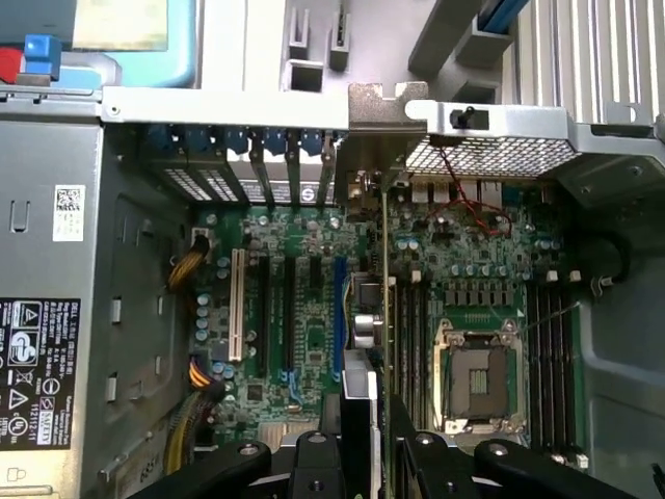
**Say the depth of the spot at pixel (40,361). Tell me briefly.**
Relative to the camera, the spot at pixel (40,361) sits at a depth of 17.5 cm.

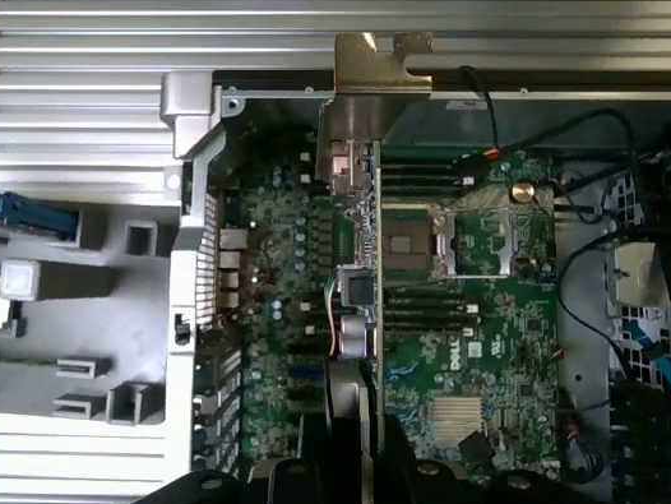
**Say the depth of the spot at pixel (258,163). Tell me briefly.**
Relative to the camera, the spot at pixel (258,163) sits at a depth of 46.7 cm.

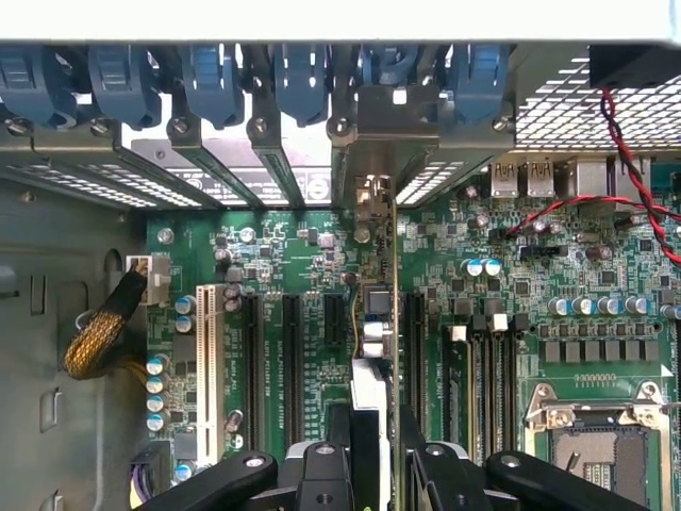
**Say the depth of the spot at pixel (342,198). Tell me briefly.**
Relative to the camera, the spot at pixel (342,198) sits at a depth of 18.6 cm.

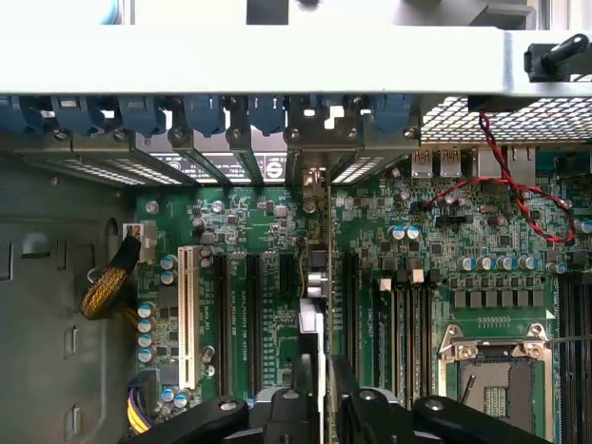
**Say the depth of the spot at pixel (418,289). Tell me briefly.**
Relative to the camera, the spot at pixel (418,289) sits at a depth of 23.3 cm.

